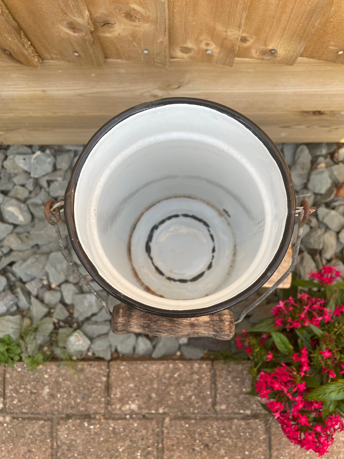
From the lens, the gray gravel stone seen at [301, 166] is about 67.9 cm away.
